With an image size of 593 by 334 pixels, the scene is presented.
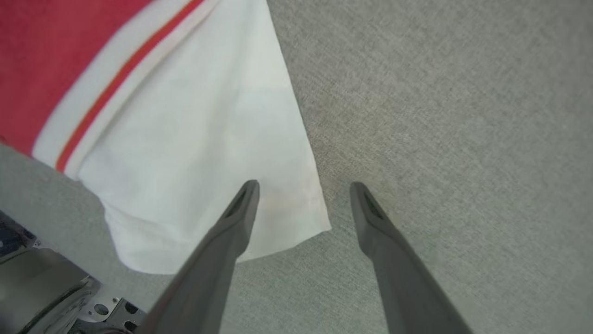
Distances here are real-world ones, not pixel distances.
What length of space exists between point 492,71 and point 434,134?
41 millimetres

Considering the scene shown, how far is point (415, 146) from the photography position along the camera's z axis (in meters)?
0.116

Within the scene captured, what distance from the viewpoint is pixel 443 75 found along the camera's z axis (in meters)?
0.109

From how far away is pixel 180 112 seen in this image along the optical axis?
4.23 inches

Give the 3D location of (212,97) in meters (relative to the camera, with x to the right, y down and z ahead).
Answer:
(-0.040, -0.033, 0.108)

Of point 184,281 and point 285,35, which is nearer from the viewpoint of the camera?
point 184,281

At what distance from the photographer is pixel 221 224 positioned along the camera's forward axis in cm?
8.1

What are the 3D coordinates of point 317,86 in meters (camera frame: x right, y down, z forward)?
(0.011, -0.038, 0.110)

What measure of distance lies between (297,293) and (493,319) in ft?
0.424

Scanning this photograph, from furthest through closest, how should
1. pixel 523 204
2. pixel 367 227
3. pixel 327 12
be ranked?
pixel 523 204, pixel 327 12, pixel 367 227

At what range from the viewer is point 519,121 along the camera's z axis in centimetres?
11.4

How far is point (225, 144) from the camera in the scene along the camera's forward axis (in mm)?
116

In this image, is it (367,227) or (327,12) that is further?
(327,12)

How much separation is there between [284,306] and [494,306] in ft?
0.438

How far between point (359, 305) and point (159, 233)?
0.408ft

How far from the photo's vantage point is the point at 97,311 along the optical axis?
0.506 ft

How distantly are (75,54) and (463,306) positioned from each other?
25.4 centimetres

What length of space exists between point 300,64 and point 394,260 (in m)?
0.090

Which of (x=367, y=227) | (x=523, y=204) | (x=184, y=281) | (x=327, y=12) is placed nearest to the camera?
(x=184, y=281)

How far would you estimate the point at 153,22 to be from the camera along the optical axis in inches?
3.63

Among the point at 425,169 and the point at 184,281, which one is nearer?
the point at 184,281

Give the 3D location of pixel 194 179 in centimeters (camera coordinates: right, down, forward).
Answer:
(-5.3, 0.7, 11.8)

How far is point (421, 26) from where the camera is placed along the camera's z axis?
0.104 m
